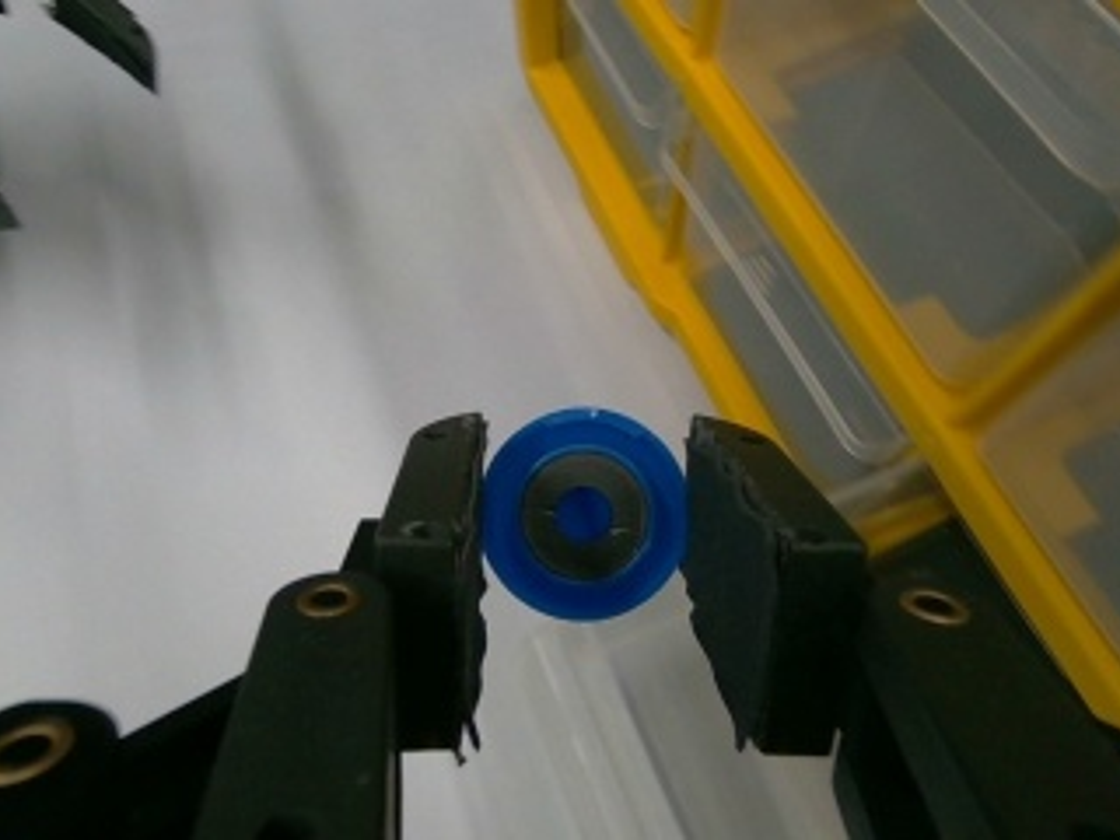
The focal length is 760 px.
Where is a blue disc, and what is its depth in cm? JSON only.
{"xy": [586, 484], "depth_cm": 9.0}
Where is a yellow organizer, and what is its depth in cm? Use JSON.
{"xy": [971, 148], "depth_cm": 14.0}
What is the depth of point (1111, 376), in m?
0.13
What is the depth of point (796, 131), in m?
0.19
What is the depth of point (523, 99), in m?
0.38
